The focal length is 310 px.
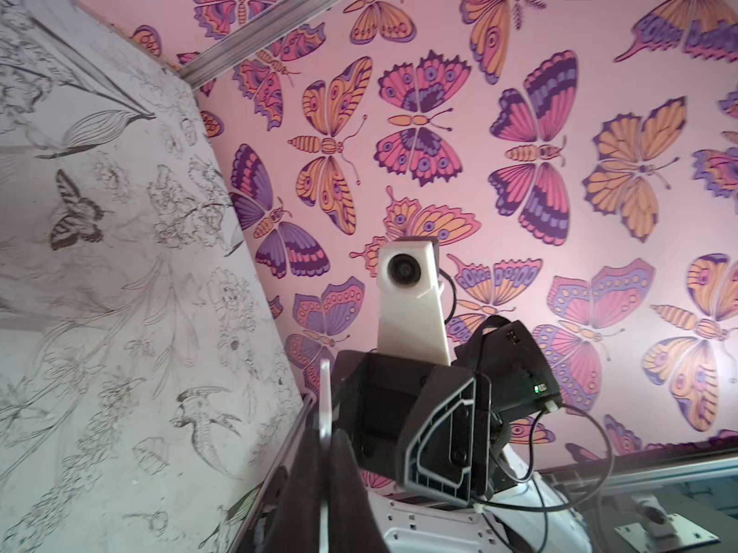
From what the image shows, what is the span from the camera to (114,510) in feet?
0.815

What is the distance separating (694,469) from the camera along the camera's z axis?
25.11 inches

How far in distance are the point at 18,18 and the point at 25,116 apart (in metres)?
0.124

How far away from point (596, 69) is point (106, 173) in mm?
787

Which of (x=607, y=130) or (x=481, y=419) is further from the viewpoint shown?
(x=607, y=130)

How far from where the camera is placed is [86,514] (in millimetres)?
227

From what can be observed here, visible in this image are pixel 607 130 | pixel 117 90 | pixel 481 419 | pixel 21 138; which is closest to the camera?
pixel 481 419

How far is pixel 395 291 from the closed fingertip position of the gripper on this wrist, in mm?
130

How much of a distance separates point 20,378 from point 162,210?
0.266 meters

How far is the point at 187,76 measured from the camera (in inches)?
24.57

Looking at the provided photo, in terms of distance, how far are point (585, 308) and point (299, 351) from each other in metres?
0.581

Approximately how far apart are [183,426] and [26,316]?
194 mm

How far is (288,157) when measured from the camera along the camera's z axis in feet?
2.162

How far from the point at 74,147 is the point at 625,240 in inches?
33.54

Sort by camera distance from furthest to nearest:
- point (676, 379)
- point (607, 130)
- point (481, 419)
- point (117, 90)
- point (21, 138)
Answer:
point (676, 379) > point (607, 130) > point (117, 90) > point (21, 138) > point (481, 419)

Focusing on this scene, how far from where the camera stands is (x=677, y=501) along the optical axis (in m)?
0.664

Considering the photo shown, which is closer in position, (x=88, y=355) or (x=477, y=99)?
(x=88, y=355)

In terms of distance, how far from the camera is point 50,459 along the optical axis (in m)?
0.214

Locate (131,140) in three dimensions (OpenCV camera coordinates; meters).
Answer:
(-0.339, -0.182, 0.397)

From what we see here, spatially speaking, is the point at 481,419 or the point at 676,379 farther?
the point at 676,379

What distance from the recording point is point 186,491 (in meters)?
0.325

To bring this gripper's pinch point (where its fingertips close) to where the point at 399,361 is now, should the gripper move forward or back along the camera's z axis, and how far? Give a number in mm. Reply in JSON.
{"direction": "forward", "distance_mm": 115}

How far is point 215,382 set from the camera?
1.371ft

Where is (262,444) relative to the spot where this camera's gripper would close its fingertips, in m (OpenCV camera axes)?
(-0.159, 0.203, 0.386)

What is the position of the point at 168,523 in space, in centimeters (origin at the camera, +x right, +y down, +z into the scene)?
(-20.5, 23.7, 29.4)

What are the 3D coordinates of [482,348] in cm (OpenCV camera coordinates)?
(9.5, 5.8, 28.8)

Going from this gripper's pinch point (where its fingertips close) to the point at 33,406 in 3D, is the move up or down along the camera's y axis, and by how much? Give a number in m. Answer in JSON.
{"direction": "down", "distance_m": 0.048}
